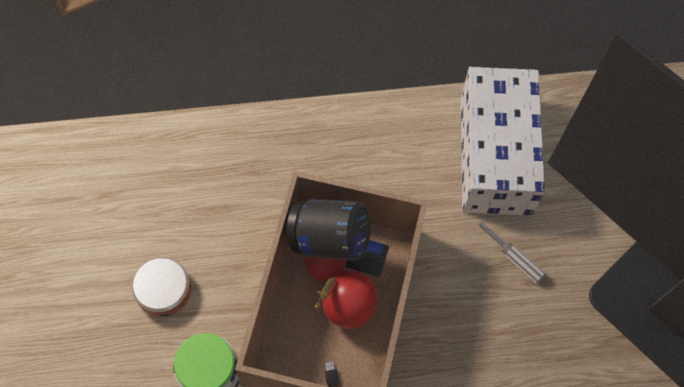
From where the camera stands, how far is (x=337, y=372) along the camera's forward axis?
1.276m

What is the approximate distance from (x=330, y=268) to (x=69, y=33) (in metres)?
1.378

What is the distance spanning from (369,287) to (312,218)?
134 millimetres

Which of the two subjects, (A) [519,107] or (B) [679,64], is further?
(B) [679,64]

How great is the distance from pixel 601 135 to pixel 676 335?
356 mm

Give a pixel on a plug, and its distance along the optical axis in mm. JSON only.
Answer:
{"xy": [331, 374], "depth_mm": 1275}

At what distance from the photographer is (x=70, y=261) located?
4.425 ft

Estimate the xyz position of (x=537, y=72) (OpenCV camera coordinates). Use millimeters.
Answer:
(308, -190, 1383)

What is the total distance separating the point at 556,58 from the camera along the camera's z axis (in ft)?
7.650

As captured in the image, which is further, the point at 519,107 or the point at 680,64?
the point at 680,64

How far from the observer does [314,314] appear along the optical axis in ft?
4.325

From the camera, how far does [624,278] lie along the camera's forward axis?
1340mm

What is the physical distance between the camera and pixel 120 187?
4.590 feet

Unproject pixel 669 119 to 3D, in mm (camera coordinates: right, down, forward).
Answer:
(384, -87, 1032)

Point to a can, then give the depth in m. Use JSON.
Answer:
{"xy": [161, 286], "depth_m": 1.298}

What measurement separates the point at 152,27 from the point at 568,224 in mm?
1389

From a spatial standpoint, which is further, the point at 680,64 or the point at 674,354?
the point at 680,64

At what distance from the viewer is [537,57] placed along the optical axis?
233.2 cm

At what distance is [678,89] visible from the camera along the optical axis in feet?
3.228
